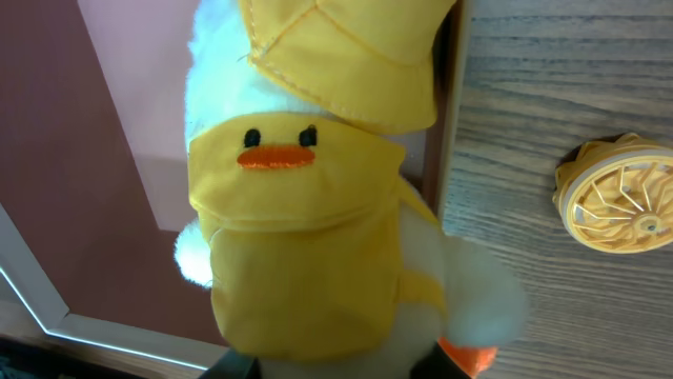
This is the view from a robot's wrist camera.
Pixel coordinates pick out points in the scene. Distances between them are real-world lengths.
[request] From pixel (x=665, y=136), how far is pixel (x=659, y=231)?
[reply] 4.2 cm.
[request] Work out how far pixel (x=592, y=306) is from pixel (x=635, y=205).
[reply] 9.1 cm.
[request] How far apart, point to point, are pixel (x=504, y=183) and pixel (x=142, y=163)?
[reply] 20.1 cm.
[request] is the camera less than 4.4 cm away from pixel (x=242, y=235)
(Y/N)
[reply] N.
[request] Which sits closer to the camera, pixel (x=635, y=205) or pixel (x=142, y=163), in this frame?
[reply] Pixel (x=635, y=205).
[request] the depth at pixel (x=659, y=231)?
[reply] 14.6 cm.
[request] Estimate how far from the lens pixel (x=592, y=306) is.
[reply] 20.2 cm.
